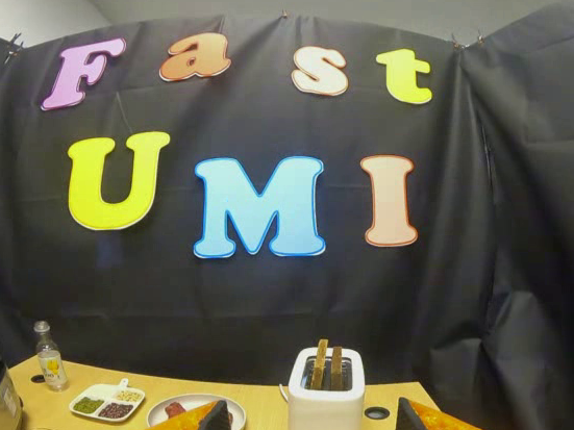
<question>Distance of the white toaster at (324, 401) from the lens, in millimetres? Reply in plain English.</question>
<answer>Roughly 413 mm from the viewpoint.</answer>
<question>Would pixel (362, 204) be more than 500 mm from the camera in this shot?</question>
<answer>yes</answer>
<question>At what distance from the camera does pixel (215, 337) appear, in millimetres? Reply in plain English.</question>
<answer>Somewhere near 882 mm.</answer>
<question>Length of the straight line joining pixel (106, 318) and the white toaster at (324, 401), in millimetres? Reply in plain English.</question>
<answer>Around 743 mm.</answer>
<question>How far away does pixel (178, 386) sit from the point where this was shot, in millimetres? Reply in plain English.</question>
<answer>Maybe 691 mm.</answer>
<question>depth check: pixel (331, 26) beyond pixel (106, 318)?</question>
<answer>yes</answer>
